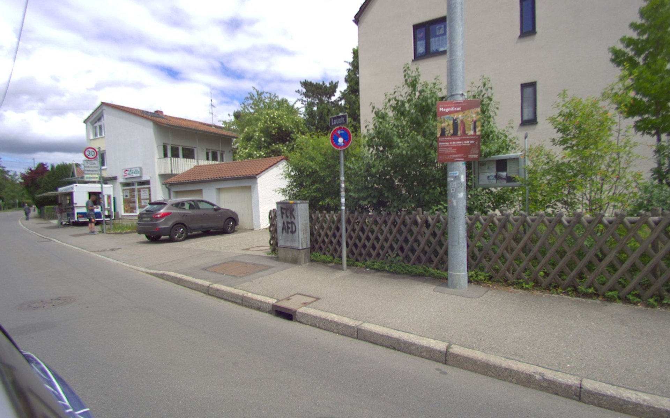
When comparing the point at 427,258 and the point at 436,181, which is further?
the point at 436,181

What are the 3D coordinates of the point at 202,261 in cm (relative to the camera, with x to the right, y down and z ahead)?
(-321, 131, 881)

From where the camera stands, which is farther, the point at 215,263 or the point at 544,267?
the point at 215,263

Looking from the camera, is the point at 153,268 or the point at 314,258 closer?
the point at 314,258

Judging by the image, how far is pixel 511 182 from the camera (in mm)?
5896

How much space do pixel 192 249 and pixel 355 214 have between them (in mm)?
6606

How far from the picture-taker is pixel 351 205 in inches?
277

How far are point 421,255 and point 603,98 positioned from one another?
3381mm

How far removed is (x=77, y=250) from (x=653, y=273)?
15871 millimetres

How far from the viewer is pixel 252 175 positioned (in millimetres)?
16115

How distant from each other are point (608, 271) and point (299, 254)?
5.03 meters

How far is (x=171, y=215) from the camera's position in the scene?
529 inches

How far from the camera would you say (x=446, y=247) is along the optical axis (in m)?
5.52

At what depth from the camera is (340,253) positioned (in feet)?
24.3

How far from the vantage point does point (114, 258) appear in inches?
420

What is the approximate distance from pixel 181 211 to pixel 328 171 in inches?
343

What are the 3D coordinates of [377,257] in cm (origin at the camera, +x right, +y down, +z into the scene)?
(90, 91, 656)

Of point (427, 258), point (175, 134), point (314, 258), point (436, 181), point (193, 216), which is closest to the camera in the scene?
point (427, 258)

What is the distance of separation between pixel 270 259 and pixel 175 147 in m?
24.9

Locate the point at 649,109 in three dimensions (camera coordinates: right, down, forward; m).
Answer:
(5.86, -1.76, 6.39)

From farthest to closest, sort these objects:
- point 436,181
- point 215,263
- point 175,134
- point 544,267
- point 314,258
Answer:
point 175,134 > point 215,263 > point 314,258 > point 436,181 > point 544,267

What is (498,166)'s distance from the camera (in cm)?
611

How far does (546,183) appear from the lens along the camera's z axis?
18.5ft
